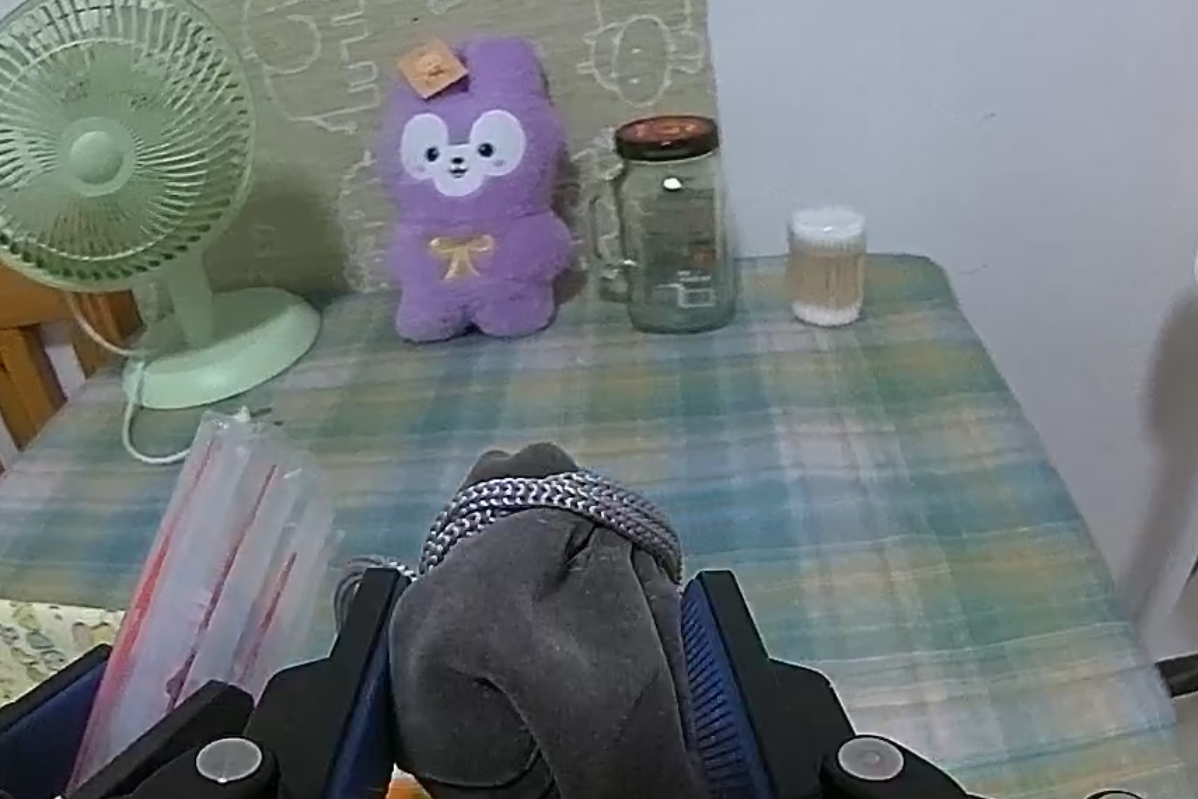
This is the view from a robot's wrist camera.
<question>Looking at the purple plush toy, how wide is it? I need it in centimetres. Return JSON.</question>
<answer>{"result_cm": 11.6}</answer>
<question>Who is nearer to the camera, the green desk fan or the purple plush toy? Return JSON.</question>
<answer>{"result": "green desk fan"}</answer>
<question>The purple plush toy length? I need it in centimetres. Return JSON.</question>
<answer>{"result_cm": 21.7}</answer>
